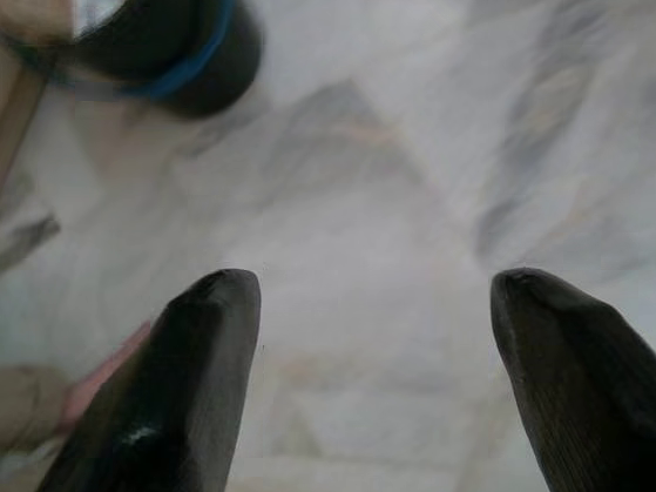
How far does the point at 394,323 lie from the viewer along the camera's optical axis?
2.176 ft

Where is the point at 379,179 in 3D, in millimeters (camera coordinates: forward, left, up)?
(721, -78, 101)

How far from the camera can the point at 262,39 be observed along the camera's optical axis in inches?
32.55

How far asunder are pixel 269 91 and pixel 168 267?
0.342 meters

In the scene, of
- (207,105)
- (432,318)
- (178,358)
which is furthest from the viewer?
(207,105)

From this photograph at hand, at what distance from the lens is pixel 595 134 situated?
0.642 meters

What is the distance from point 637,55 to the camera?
700mm

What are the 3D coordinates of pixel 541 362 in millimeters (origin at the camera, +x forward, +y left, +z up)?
(75, -34, -19)

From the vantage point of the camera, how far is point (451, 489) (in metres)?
0.598

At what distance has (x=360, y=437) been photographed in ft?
2.129

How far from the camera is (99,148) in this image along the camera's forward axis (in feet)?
2.866

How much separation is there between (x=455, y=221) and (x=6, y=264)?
2.656 ft

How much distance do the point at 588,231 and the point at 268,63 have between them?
0.572 m

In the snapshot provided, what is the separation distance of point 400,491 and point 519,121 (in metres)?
0.535

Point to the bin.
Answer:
(156, 34)

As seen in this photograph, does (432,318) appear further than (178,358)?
Yes

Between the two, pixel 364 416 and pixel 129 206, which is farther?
pixel 129 206

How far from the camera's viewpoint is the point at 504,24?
74.5 centimetres
